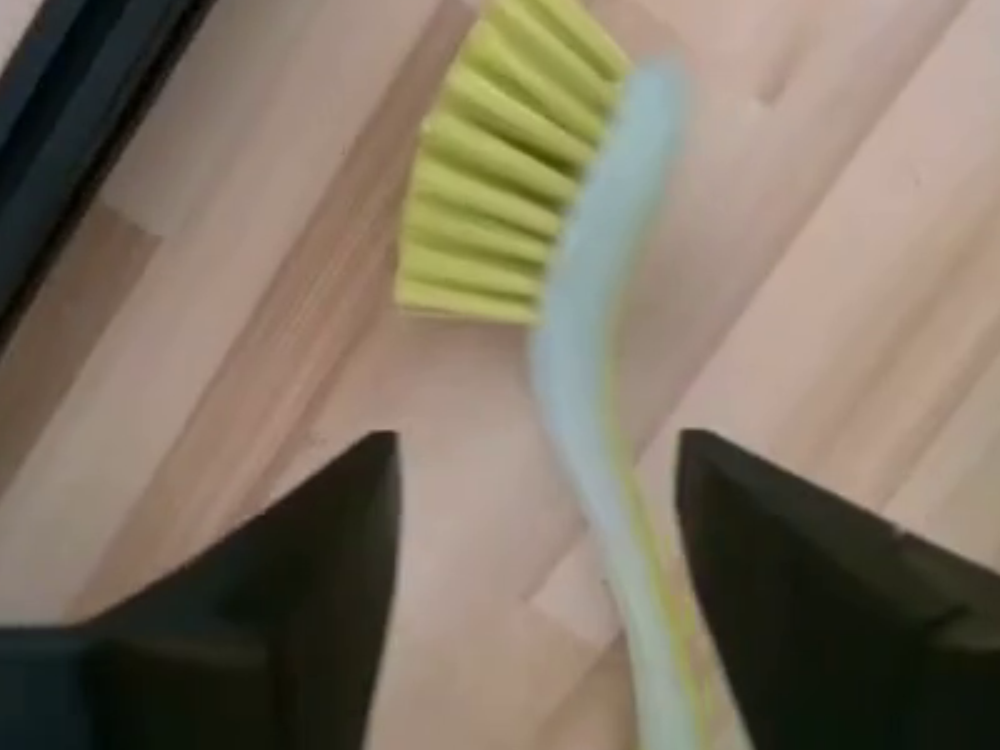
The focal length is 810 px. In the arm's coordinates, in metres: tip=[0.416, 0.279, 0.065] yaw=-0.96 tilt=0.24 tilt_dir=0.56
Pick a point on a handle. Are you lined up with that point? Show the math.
Handle: pixel (603, 451)
Where the gripper would land: (514, 382)
Error right in the image ≈ 0.019 m
Error up in the image ≈ -0.016 m
Image right, in the arm's axes = (cos(yaw), sin(yaw)) = (cos(-0.96), sin(-0.96)) = (0.574, -0.819)
Image up, in the arm's axes = (-sin(yaw), cos(yaw)) = (0.819, 0.574)
Move = error right × image right + error up × image up = 0.019 × (0.574, -0.819) + (-0.016) × (0.819, 0.574) = (-0.002, -0.025) m
Goal = tip + move = (0.416, 0.279) + (-0.002, -0.025) = (0.414, 0.254) m
Length of the move = √((-0.002)² + (-0.025)²) = 0.025 m
Lined up (within 0.02 m)? 0.025 ≥ 0.02, so no
